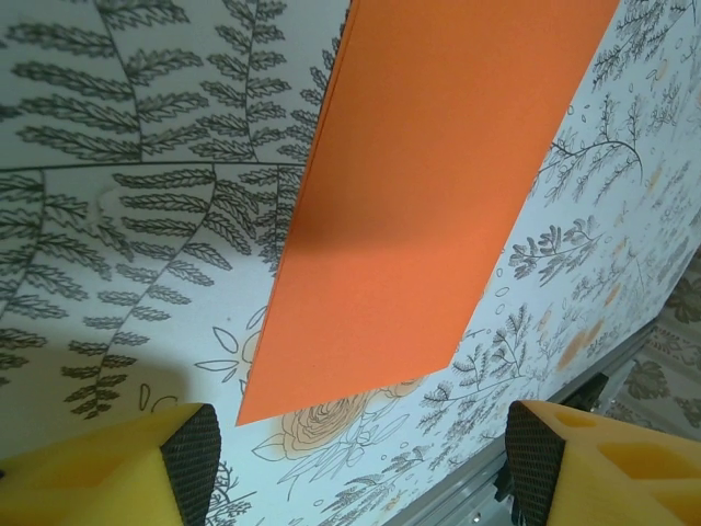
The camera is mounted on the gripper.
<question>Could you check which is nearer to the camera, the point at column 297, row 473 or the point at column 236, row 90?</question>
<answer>The point at column 236, row 90</answer>
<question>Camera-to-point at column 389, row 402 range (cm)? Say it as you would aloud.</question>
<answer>Sixteen centimetres</answer>
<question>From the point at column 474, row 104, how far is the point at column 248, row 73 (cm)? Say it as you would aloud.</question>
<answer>Seven centimetres</answer>
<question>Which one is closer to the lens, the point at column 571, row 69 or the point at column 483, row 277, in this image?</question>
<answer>The point at column 571, row 69</answer>
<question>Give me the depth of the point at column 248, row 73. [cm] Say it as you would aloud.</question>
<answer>Seven centimetres</answer>
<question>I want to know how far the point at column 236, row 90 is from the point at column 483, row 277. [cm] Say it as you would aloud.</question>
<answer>Twelve centimetres</answer>
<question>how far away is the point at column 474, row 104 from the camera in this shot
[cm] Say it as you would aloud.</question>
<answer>Eleven centimetres</answer>
